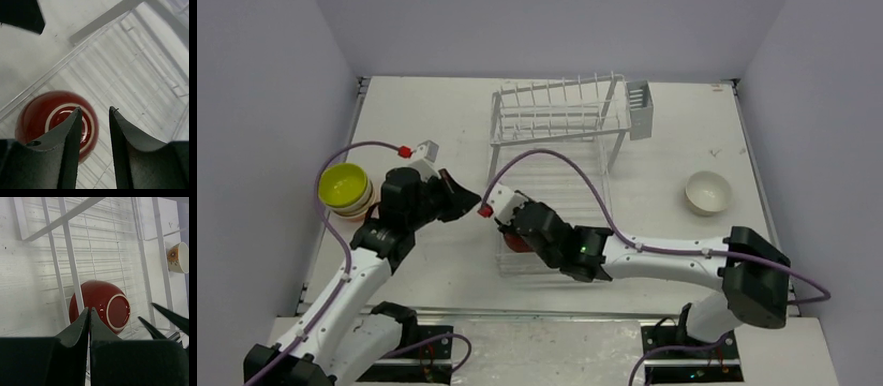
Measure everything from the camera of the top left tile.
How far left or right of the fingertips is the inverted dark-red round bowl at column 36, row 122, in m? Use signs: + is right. -0.07
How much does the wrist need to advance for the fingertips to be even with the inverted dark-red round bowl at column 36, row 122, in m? 0.01
